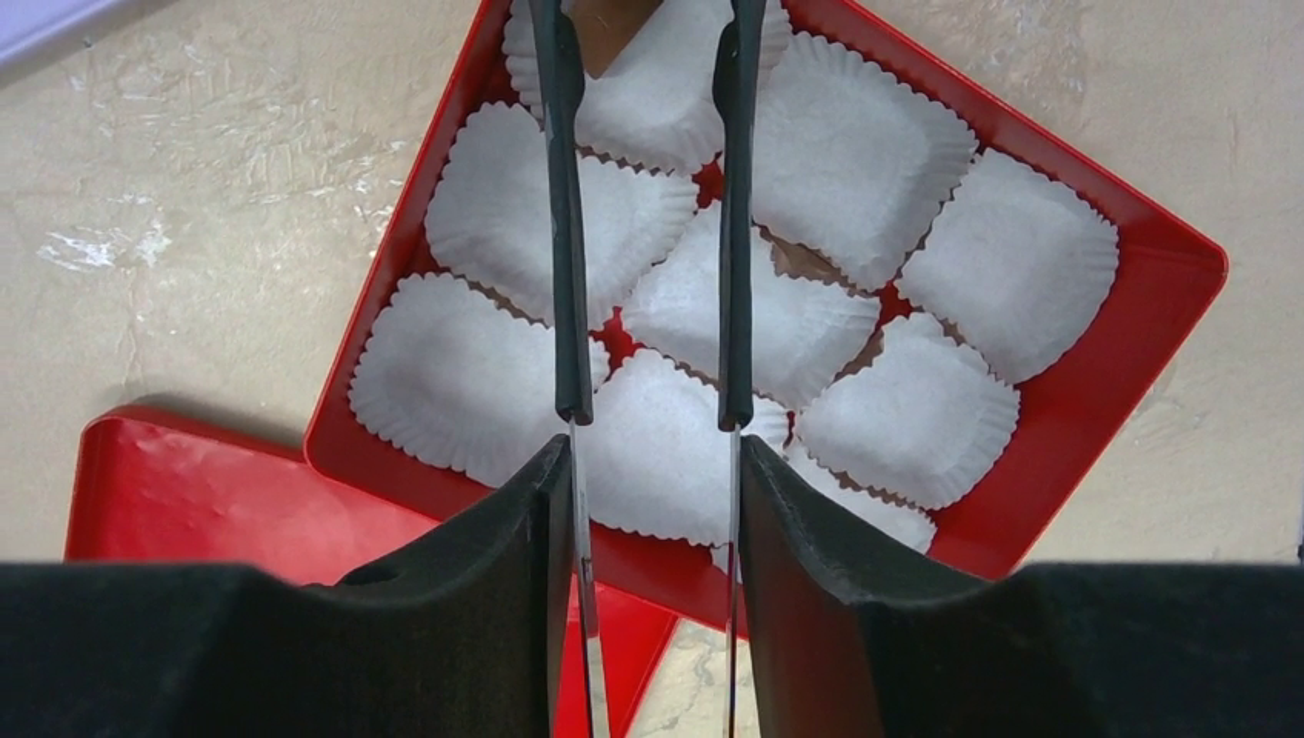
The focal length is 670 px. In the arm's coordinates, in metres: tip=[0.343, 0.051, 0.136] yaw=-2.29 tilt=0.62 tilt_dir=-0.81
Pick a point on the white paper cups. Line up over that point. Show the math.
White paper cups: pixel (462, 385)
Spot straight below the gripper: (642, 342)
Offset right in the picture ≈ -0.071 m
Offset up in the picture ≈ -0.019 m
Picture right, in the arm's axes = (cos(yaw), sin(yaw)) = (cos(-2.29), sin(-2.29)) = (-0.659, -0.752)
Picture up, in the arm's axes = (-sin(yaw), cos(yaw)) = (0.752, -0.659)
Move = offset right × picture right + offset up × picture up = -0.071 × (-0.659, -0.752) + (-0.019) × (0.752, -0.659) = (0.033, 0.066) m
New position = tip + move = (0.343, 0.051) + (0.033, 0.066) = (0.376, 0.117) m
Length of the move = √(0.033² + 0.066²) = 0.074 m
Lined up already (within 0.02 m)? 0.074 ≥ 0.02, so no
